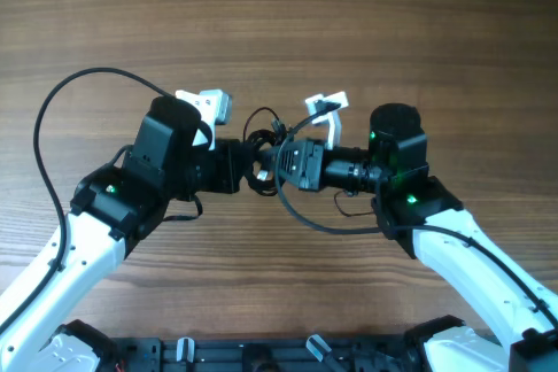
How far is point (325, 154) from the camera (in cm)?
67.9
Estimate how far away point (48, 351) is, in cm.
61.8
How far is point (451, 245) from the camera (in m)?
0.543
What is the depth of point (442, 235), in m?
0.558
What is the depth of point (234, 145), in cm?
63.9
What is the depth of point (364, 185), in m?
0.674
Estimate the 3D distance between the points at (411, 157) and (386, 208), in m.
0.068
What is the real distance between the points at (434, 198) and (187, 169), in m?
0.290
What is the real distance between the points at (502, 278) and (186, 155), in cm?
33.7
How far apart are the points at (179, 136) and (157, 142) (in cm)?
2.6
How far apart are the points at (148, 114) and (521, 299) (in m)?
0.389
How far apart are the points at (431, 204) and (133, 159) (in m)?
0.340
